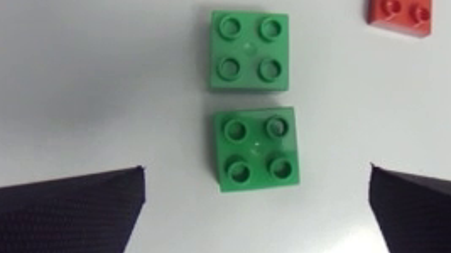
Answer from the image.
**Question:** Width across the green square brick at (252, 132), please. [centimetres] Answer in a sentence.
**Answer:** For the green square brick at (252, 132), the width is 3.1 cm.

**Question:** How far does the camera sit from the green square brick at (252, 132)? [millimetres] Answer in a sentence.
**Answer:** Measured from the camera, the green square brick at (252, 132) is 146 mm away.

